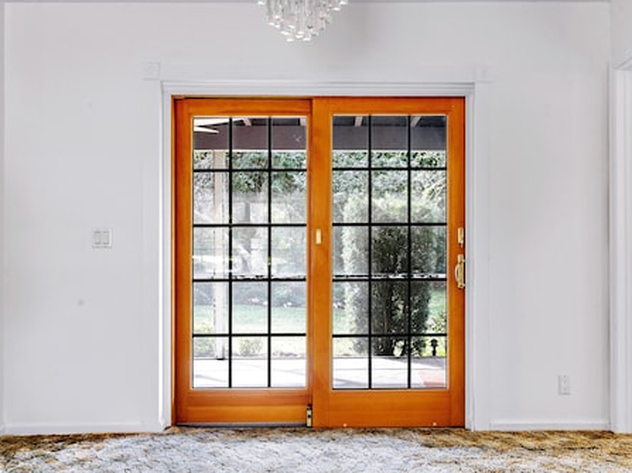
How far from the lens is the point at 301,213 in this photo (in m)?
3.99

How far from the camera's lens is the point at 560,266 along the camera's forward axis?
12.3 ft

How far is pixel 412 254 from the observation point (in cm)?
392

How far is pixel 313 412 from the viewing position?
3879 millimetres

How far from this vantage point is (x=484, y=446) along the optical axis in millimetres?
3444

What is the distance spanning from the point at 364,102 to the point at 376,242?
0.82 metres

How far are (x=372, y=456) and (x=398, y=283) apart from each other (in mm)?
1052

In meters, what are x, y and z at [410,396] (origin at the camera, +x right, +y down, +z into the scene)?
(0.55, 0.93, 3.88)

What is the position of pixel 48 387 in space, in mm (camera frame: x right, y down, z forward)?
(-1498, 850, 3804)

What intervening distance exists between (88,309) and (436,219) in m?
2.06

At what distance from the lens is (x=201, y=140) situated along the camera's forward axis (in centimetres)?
401

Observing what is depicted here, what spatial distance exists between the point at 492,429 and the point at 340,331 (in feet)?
3.39

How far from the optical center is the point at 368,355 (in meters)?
3.92

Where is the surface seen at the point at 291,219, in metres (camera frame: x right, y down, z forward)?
(-0.14, -0.10, 3.99)

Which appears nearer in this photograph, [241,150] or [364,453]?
[364,453]

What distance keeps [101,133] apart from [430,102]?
189 centimetres

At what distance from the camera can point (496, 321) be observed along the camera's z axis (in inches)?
148

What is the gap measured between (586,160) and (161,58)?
247 centimetres

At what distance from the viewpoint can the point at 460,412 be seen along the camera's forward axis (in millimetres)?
3874
